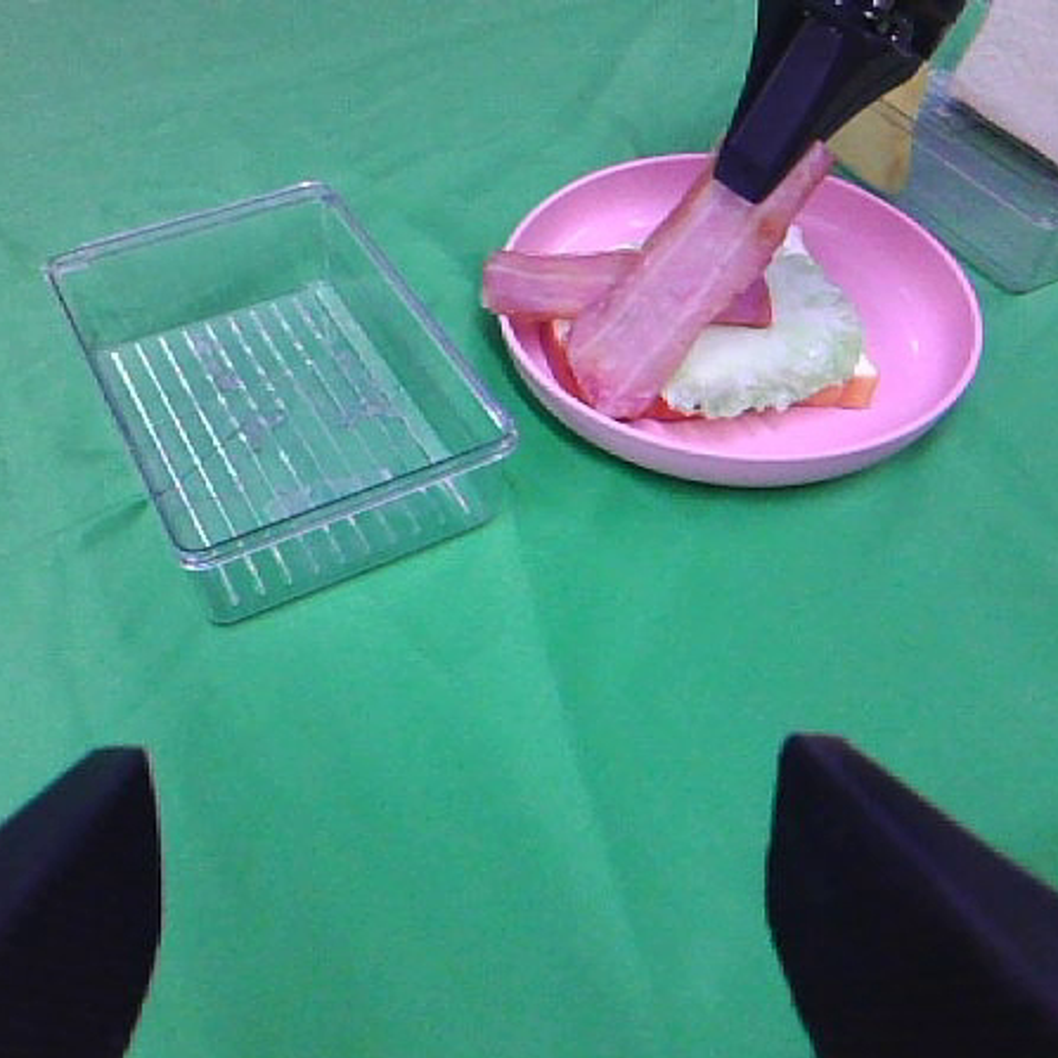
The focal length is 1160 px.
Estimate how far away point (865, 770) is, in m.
0.108
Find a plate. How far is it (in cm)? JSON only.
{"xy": [907, 285], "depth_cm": 54.3}
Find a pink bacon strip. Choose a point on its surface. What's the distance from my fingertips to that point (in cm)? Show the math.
Where the fingertips would meet: pixel (458, 823), depth ≈ 12.1 cm
Pink bacon strip: pixel (718, 237), depth ≈ 46.5 cm
Ahead = object depth − fingertip depth = 46.5 − 12.1 = 34.4 cm
Right of the fingertips ≈ 10.3 cm
Down from the fingertips ≈ -14.2 cm
Distance = √(ahead² + right² + down²) = √(34.4² + 10.3² + (-14.2)²) = 38.6 cm
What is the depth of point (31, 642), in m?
0.431
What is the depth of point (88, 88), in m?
0.685
